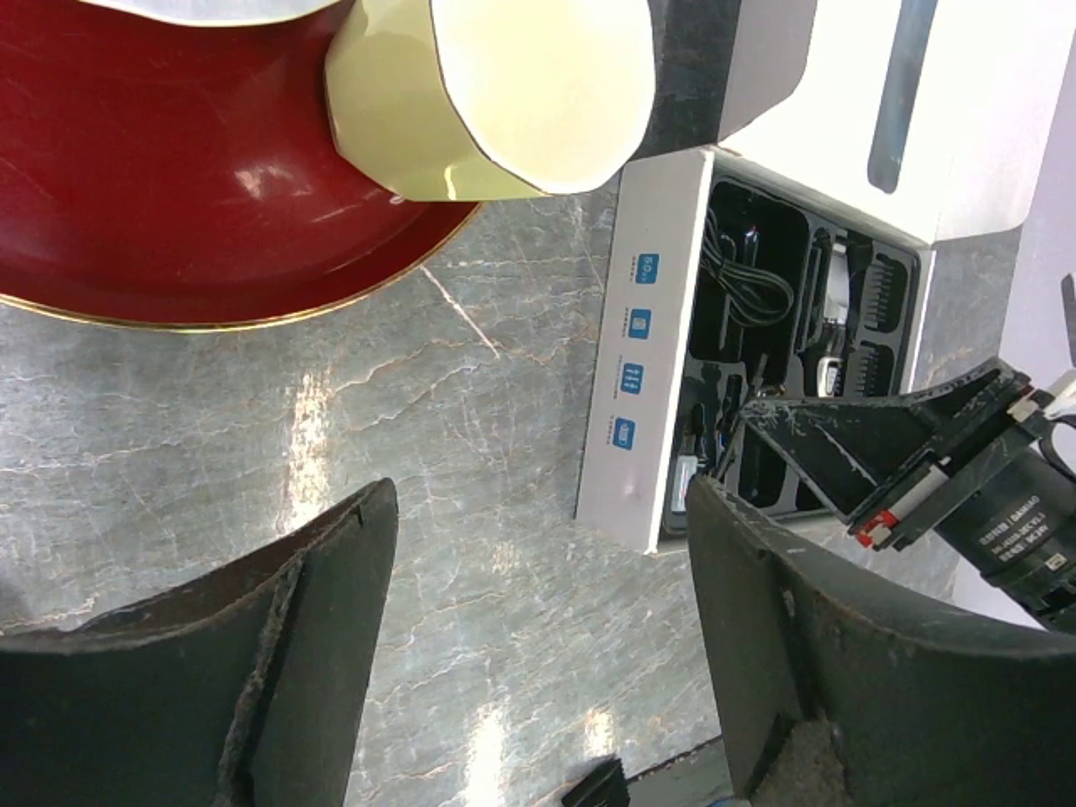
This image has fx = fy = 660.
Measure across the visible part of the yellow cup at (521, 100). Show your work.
Actual span ≈ 11.2 cm
Endpoints: (328, 100), (651, 100)
Span in the image = 651 − 328 = 323 px
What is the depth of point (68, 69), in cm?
21.0
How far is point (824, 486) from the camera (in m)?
0.326
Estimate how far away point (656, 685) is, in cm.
46.3
